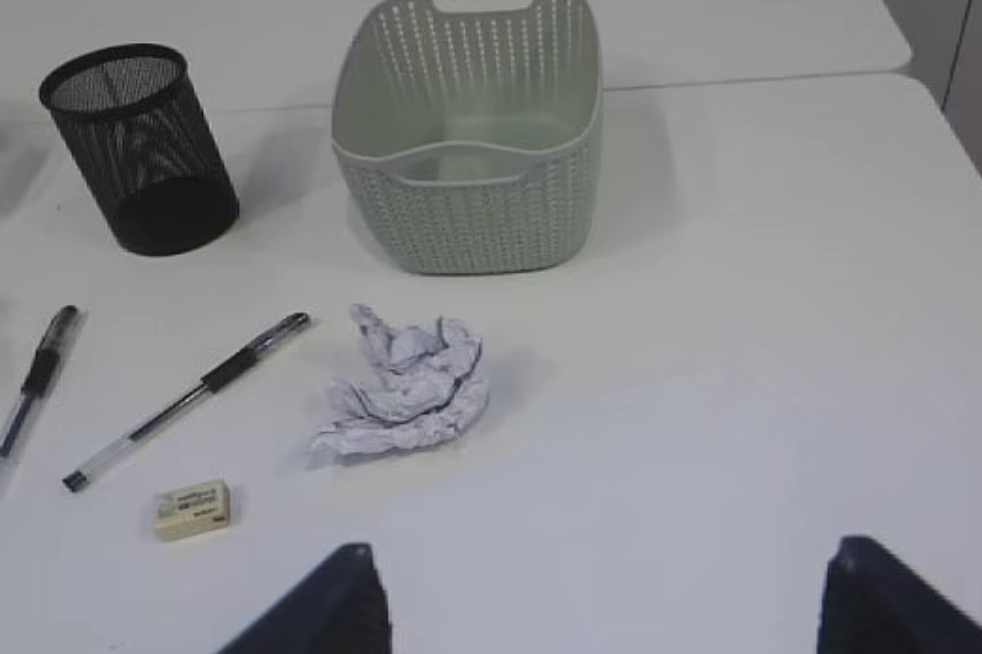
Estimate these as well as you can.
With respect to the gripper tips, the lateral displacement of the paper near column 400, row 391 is 94 millimeters to the left.
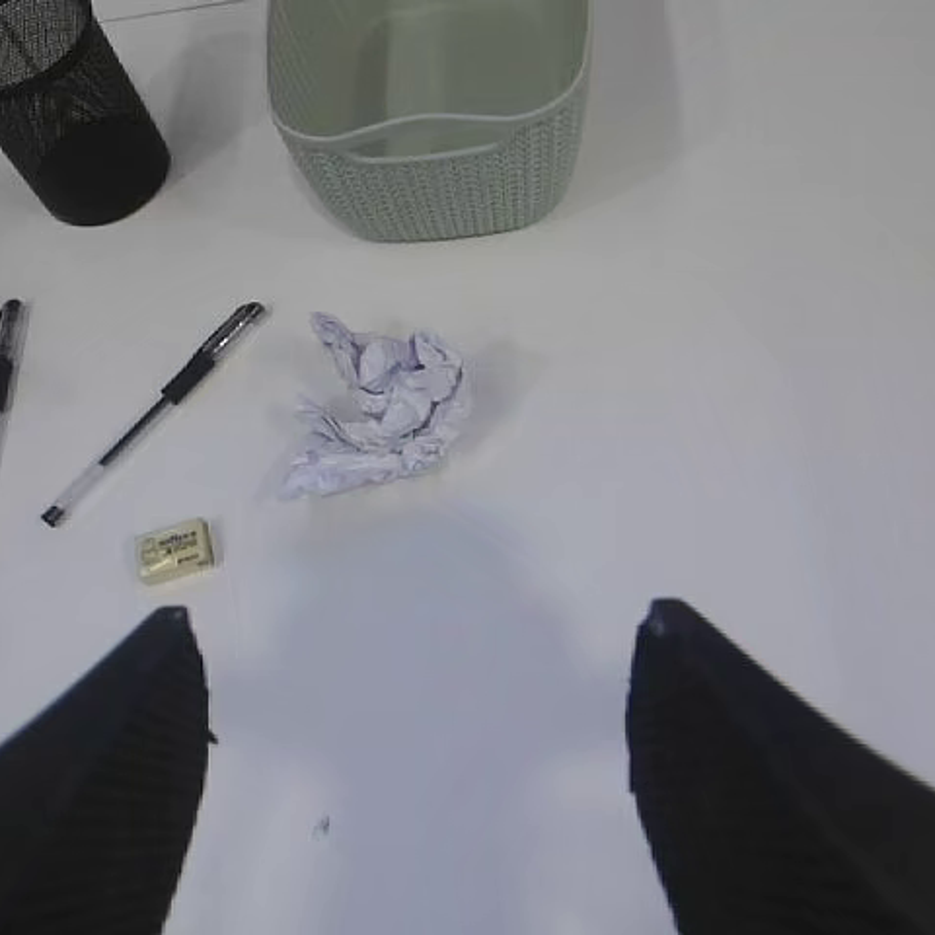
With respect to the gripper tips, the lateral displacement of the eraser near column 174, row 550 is 102 millimeters to the left.
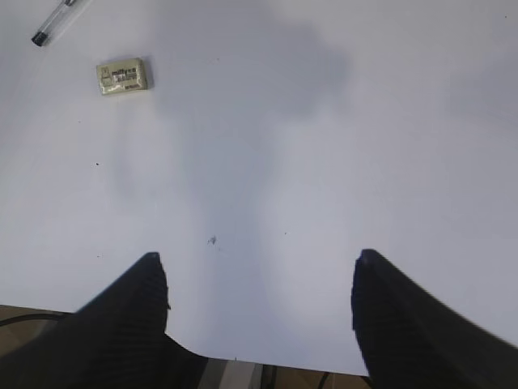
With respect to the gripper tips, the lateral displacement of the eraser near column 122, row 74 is 93 millimeters to the left.
